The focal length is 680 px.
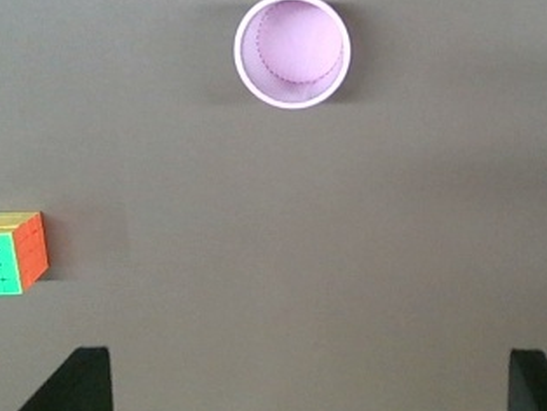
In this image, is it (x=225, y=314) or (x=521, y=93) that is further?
(x=225, y=314)

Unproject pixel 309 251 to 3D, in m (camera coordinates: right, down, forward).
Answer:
(0.036, 0.044, 0.671)

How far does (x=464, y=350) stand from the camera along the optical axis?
691 mm

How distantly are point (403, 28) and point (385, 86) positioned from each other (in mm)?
55

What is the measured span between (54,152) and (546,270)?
49.0 centimetres

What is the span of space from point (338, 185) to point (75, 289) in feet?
0.930

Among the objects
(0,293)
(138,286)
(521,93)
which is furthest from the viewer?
(138,286)

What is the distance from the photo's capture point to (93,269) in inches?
27.52

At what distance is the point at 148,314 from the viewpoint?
71.0 cm

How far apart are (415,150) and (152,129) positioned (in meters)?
0.248

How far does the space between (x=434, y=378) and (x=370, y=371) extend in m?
0.067

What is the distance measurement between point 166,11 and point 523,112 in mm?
342

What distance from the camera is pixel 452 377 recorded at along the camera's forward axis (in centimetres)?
70.2

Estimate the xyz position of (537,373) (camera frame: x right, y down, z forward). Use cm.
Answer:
(5.3, 3.4, 13.4)

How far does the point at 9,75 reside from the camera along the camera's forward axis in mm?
643

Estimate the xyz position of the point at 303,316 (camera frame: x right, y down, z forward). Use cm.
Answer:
(3.2, 11.0, 69.5)

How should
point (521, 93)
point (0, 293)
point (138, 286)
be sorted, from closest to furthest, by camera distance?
point (521, 93)
point (0, 293)
point (138, 286)

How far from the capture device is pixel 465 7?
0.581 meters

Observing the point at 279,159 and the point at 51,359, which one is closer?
the point at 279,159

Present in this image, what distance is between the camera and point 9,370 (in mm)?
745

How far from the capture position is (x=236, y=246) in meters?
0.677

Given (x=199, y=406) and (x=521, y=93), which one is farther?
(x=199, y=406)

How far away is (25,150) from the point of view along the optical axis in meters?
0.666
